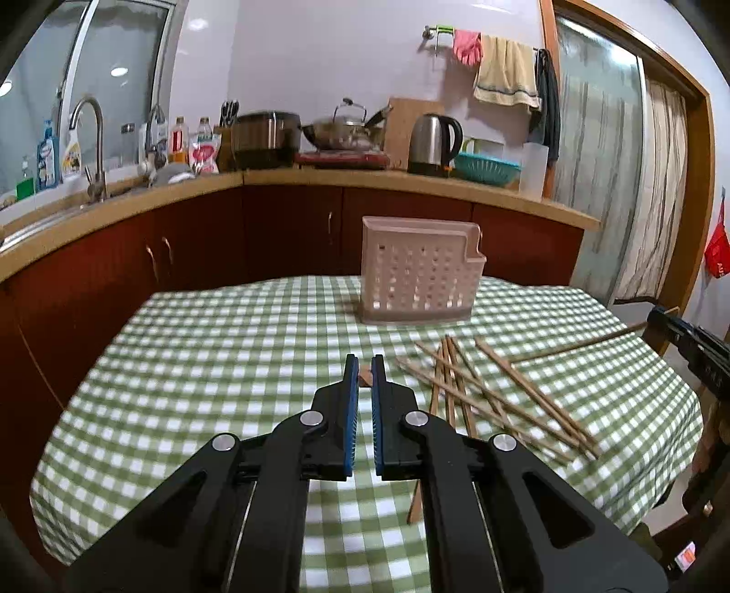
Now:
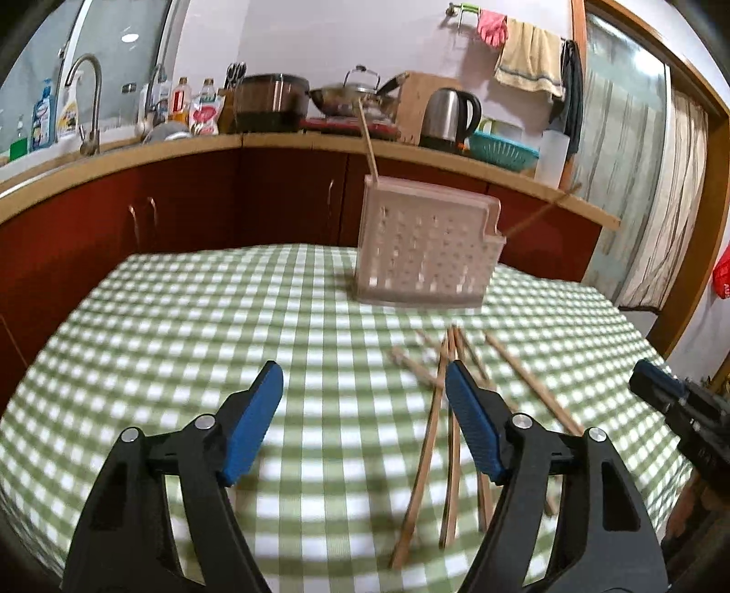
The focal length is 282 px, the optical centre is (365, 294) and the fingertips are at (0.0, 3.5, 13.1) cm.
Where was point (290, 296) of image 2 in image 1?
[308, 322]
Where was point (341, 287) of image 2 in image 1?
[349, 311]
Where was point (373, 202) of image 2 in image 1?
[371, 240]
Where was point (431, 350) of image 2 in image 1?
[429, 357]
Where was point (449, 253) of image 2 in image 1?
[438, 277]
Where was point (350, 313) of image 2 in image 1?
[359, 332]
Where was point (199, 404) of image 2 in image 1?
[244, 416]
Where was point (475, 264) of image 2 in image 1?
[461, 283]
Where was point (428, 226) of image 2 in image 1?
[418, 256]
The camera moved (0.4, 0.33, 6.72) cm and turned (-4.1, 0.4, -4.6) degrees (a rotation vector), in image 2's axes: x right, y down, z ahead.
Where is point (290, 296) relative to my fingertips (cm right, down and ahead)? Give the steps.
Match in image 1: (308, 322)
Lens distortion: small
Without the rotation = (308, 322) rotated by (4.1, -0.4, 4.6) degrees = (305, 297)
Parallax in x = 305 − 290 = 15 px
Pixels from centre = 305 − 365 = -60 px
Depth = (focal length × move right − pixels from centre × move ahead) ÷ parallax = (282 × 0.4 − (-60) × 6.72) ÷ 15 = (112.8 − (-403.2)) ÷ 15 = 516 ÷ 15 = 34.4 cm
Right of the camera ≈ -9.3 cm
Down from the camera ≈ 0.2 cm
Offset = (right, down, depth) − fingertips = (-9.3, 0.2, 34.4) − (0.0, 3.5, 13.1) = (-9.3, -3.3, 21.3) cm
Between the fingers? no
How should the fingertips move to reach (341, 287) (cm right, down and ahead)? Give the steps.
Match in image 1: (349, 311)
Lens distortion: small
Without the rotation = (349, 311) rotated by (4.1, -0.4, 4.6) degrees = (347, 289)
Parallax in x = 347 − 341 = 6 px, too small to triangulate
Estimated depth ≈ 37.6 cm
Right of the camera = (x − centre x) × depth ÷ focal length = (341 − 365) × 37.6 ÷ 282 = -3.2 cm
Down from the camera = (y − centre y) × depth ÷ focal length = (287 − 294) × 37.6 ÷ 282 = -0.9 cm
Offset = (right, down, depth) − fingertips = (-3.2, -0.9, 37.6) − (0.0, 3.5, 13.1) = (-3.2, -4.4, 24.5) cm
Between the fingers? no
